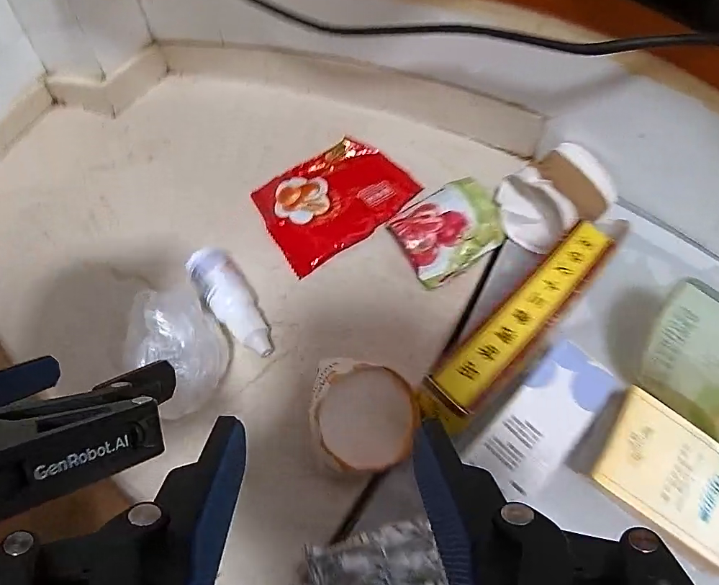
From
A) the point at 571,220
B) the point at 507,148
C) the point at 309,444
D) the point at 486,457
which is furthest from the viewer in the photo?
the point at 507,148

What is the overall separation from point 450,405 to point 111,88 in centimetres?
43.5

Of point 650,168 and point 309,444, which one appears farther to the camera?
point 650,168

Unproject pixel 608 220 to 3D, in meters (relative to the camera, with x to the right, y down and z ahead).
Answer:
(0.164, -0.050, 0.260)

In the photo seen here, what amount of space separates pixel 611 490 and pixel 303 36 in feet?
1.179

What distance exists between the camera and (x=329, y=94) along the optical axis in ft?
1.121

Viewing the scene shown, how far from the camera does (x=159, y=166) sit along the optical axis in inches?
12.43

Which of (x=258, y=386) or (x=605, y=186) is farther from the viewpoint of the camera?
(x=605, y=186)

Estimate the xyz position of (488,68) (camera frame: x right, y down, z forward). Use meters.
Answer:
(0.090, -0.154, 0.271)

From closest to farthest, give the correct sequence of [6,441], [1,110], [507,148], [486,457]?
[6,441]
[486,457]
[507,148]
[1,110]

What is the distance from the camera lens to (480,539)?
69 mm

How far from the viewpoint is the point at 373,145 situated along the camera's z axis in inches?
11.84

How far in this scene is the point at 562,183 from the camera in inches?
9.63

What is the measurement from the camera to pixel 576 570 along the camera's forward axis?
0.194 ft

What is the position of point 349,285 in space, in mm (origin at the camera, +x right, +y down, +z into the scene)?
(-5, -4, 242)

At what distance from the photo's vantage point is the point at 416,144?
0.984 feet

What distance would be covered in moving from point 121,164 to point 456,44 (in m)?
0.277

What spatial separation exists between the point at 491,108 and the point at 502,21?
0.068 meters

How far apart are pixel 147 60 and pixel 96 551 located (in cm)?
47.7

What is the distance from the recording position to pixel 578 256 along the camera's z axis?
0.589 feet

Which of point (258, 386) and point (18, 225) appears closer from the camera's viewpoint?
point (258, 386)

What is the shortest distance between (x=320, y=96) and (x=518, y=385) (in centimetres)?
27.7

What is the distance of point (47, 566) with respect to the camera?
54 millimetres
